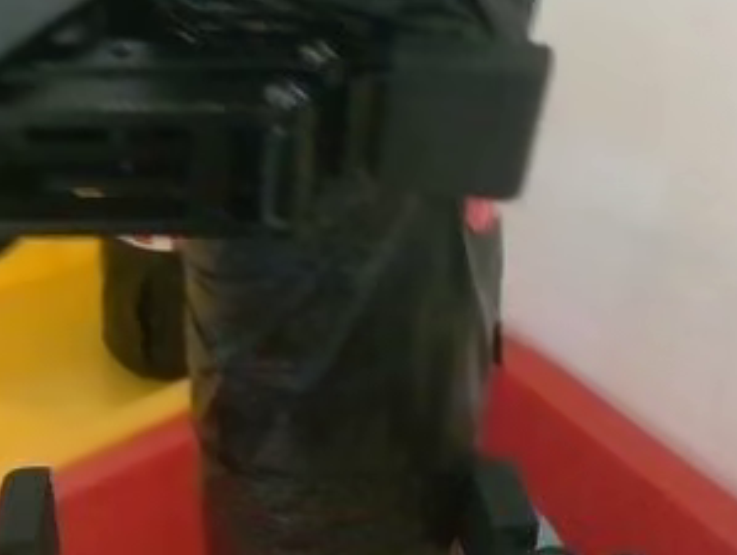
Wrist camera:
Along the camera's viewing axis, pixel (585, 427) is 306 millimeters out.
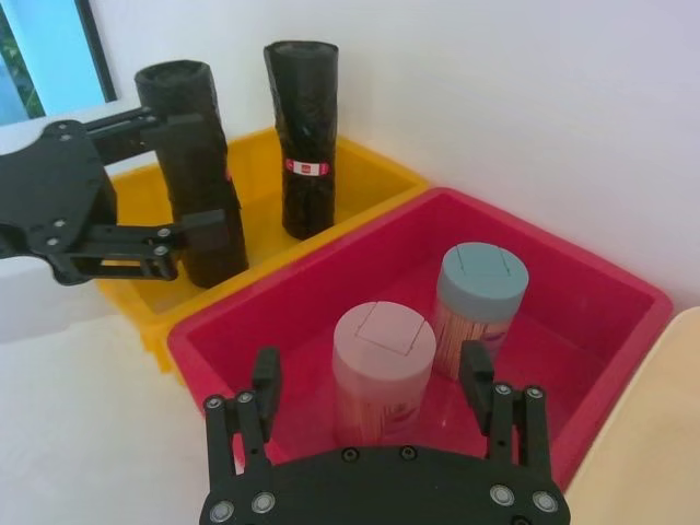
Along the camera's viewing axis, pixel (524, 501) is 96 millimeters out.
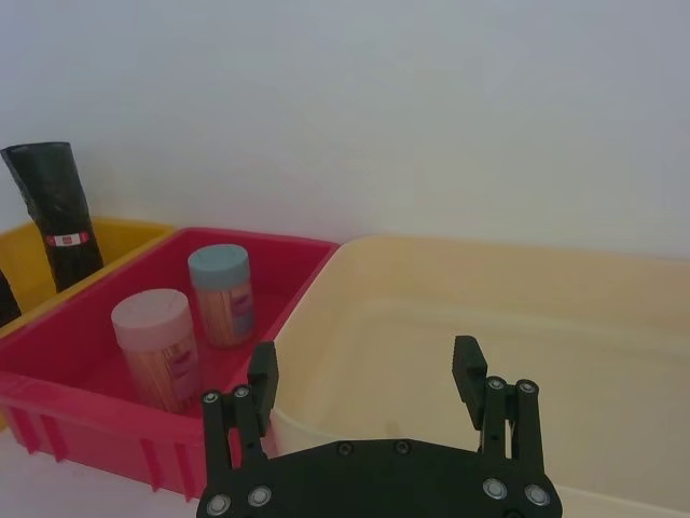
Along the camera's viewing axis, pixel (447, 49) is 323 millimeters out.
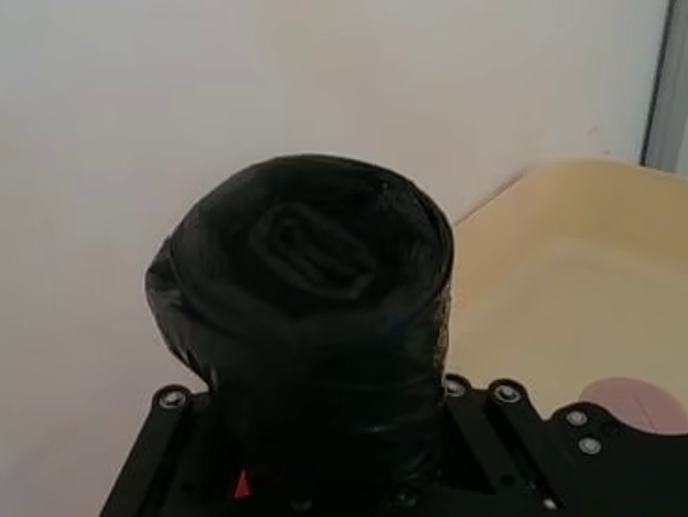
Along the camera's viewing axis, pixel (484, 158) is 518 millimeters out.
